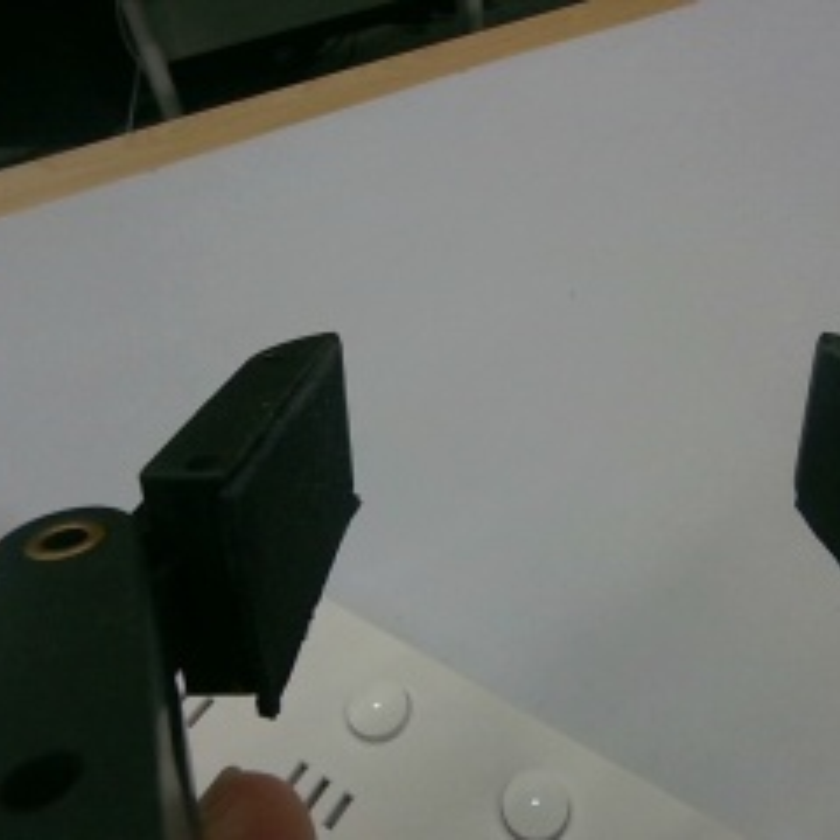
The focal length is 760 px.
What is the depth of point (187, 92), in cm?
184.2
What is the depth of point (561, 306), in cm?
32.8
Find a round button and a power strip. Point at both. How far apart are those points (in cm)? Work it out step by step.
Round button: pixel (537, 796), depth ~ 16.2 cm
Power strip: pixel (414, 761), depth ~ 16.9 cm
Difference across the image ~ 2.8 cm
Depth difference = 16.9 - 16.2 = 0.7 cm
Total distance = sqrt(difference across the image**2 + depth difference**2) = sqrt(2.8**2 + 0.7**2) = 2.9 cm
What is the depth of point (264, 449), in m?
0.079
